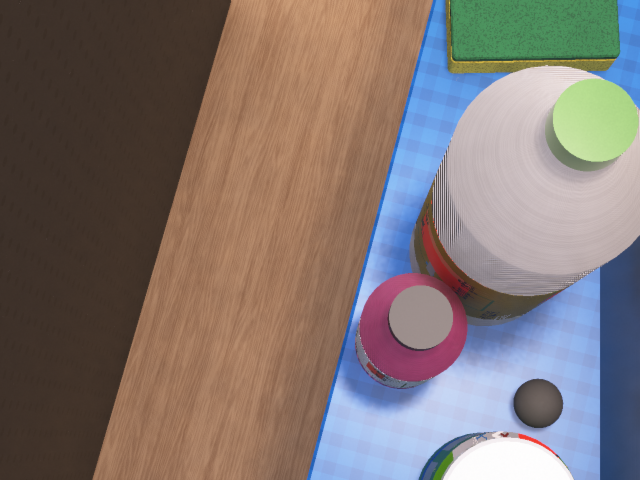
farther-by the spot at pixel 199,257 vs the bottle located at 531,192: 113.9 cm
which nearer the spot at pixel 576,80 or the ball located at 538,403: The spot at pixel 576,80
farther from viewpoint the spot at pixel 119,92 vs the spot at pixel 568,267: The spot at pixel 119,92
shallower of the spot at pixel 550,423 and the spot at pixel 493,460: The spot at pixel 493,460
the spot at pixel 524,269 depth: 50.7 cm
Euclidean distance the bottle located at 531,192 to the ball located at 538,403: 25.6 cm
